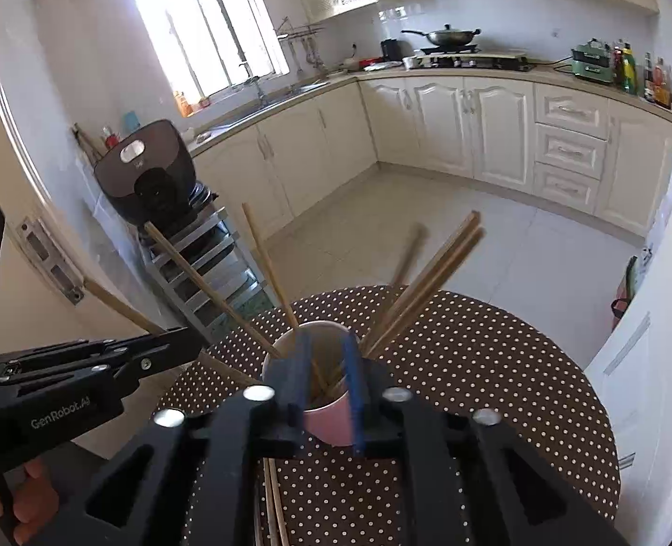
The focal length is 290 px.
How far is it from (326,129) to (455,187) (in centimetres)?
91.3

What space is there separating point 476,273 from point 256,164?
1.266 metres

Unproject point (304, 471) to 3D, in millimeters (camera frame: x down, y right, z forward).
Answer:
(193, -29, 237)

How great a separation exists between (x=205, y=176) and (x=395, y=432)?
5.042ft

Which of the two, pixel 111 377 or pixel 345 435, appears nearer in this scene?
pixel 111 377

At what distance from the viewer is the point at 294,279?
4.932 ft

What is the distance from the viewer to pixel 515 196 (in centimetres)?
146.9

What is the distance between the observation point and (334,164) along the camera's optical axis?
188.4 cm

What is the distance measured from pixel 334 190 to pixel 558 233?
4.773ft

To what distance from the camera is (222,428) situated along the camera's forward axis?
2.37 inches

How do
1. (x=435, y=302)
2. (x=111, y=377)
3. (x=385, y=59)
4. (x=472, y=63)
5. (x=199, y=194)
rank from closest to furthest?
(x=111, y=377)
(x=435, y=302)
(x=199, y=194)
(x=472, y=63)
(x=385, y=59)

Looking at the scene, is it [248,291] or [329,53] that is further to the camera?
[329,53]

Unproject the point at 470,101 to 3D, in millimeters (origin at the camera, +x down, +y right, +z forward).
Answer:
(-939, 754, 1293)

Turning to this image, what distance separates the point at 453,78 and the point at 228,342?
167.2cm

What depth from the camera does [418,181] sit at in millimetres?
1897

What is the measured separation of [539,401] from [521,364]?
4.7 cm

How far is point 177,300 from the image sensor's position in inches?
32.41

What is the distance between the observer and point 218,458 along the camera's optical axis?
0.050 metres

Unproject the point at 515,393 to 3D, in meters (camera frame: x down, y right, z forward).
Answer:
(0.120, 0.179, 0.234)

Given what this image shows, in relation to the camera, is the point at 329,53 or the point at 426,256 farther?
the point at 329,53

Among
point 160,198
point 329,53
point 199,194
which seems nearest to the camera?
point 160,198

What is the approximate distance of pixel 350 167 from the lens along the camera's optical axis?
1990 mm

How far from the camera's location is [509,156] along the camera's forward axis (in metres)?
1.351
